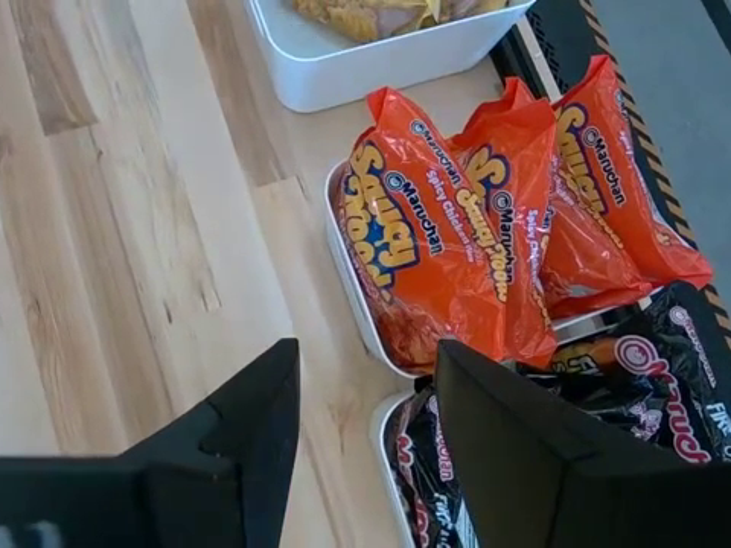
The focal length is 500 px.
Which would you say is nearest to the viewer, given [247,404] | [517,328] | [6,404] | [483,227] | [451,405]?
[247,404]

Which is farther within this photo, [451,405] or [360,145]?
[360,145]

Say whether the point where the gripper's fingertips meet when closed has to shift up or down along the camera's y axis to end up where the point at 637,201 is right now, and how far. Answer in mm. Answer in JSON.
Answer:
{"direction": "up", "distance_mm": 60}

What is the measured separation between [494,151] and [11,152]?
0.34m

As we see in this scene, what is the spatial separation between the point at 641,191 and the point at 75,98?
39.1 cm

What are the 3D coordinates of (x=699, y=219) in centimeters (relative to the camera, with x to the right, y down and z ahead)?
(93.7, -15.2, 146.1)

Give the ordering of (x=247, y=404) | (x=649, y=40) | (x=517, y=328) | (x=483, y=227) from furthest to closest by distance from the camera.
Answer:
1. (x=649, y=40)
2. (x=517, y=328)
3. (x=483, y=227)
4. (x=247, y=404)

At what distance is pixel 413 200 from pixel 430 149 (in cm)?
2.6

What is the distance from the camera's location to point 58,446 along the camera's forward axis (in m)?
0.31

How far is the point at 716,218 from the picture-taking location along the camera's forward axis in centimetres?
147.3

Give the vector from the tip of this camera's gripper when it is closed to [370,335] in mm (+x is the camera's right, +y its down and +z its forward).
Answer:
(2, 21, 208)

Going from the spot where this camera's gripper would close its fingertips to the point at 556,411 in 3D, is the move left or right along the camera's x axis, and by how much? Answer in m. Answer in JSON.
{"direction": "right", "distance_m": 0.027}

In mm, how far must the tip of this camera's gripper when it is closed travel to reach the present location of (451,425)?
24

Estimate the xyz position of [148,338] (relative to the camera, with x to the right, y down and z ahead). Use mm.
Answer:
(-153, 46, 333)

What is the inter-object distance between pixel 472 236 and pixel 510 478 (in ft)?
0.56

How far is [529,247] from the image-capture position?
266 mm

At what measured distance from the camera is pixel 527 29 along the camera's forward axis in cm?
41.2

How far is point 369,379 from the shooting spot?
0.36 m

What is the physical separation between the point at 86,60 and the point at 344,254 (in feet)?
0.87

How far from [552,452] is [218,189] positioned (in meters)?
0.34

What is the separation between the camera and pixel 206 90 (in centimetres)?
37.4

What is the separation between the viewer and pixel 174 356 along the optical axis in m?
0.33

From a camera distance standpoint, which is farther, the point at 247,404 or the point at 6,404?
the point at 6,404

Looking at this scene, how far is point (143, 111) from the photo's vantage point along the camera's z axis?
0.36 meters

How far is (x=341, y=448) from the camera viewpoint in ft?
1.13

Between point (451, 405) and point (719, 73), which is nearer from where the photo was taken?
point (451, 405)

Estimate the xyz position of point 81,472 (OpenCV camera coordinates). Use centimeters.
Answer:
(-1.9, 1.3, 3.1)
